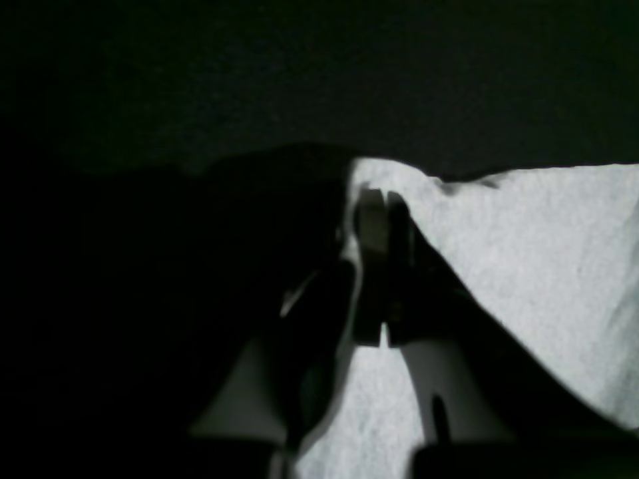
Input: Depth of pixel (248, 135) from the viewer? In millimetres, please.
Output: 110 mm
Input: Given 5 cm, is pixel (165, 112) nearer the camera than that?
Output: No
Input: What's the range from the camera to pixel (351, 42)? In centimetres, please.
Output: 12.7 cm
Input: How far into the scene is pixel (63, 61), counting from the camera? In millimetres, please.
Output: 90 mm
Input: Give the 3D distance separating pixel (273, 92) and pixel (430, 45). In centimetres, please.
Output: 7.6 cm
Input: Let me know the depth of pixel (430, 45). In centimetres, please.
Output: 14.5 cm
